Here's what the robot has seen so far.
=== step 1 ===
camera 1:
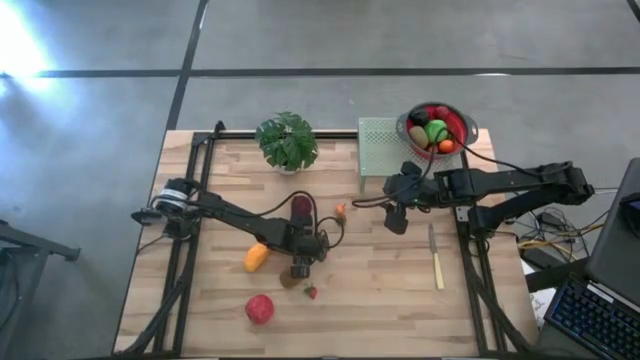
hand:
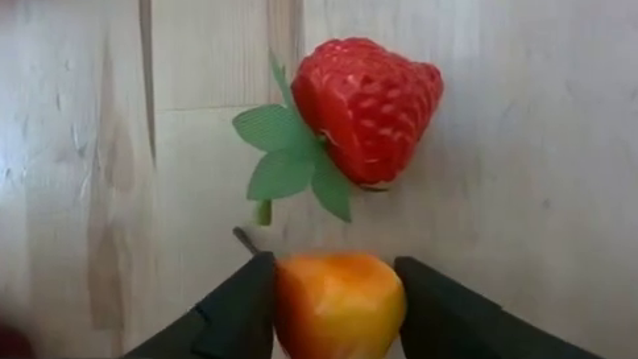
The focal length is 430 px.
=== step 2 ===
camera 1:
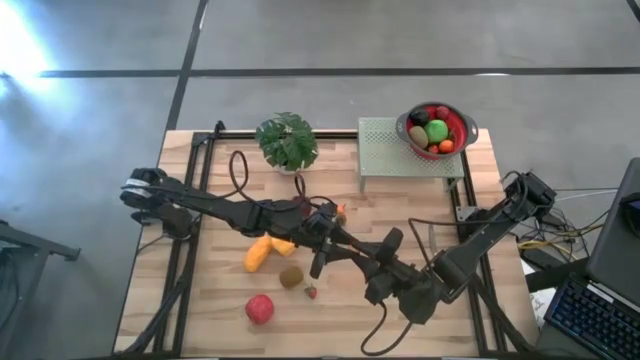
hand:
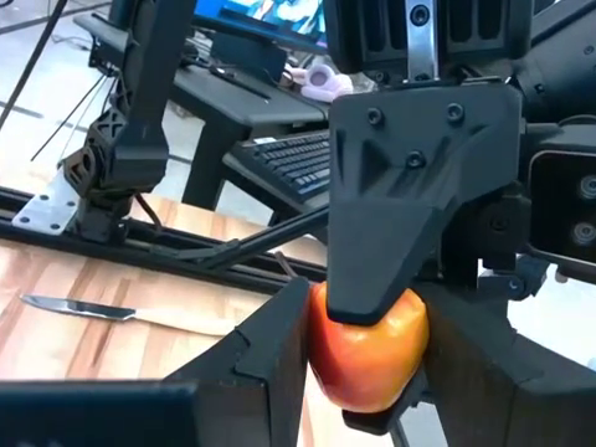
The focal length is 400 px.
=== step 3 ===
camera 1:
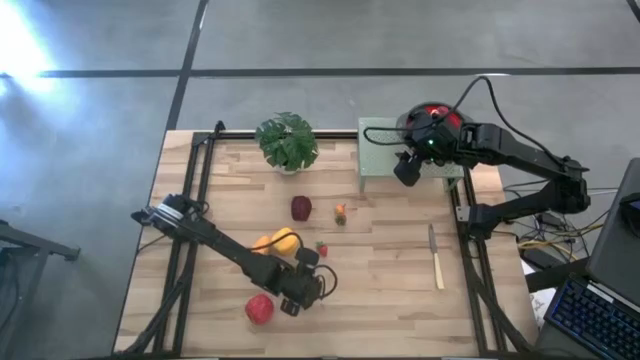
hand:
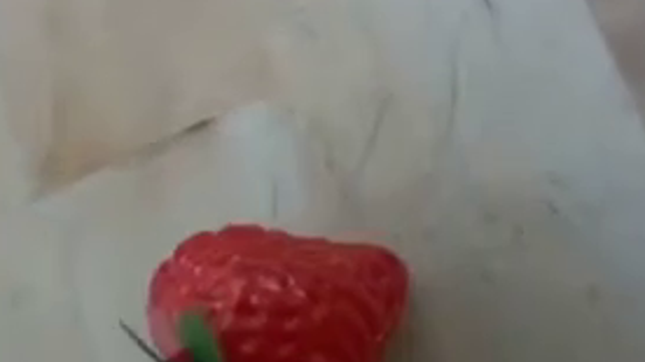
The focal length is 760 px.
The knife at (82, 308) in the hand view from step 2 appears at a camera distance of 0.43 metres.
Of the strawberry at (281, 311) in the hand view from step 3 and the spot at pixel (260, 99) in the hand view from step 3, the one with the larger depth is the spot at pixel (260, 99) in the hand view from step 3.
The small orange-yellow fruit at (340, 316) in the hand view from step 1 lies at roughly 0.08 metres from the camera.
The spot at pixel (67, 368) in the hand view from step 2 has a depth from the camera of 0.37 metres.
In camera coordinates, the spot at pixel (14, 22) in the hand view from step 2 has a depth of 3.54 metres.
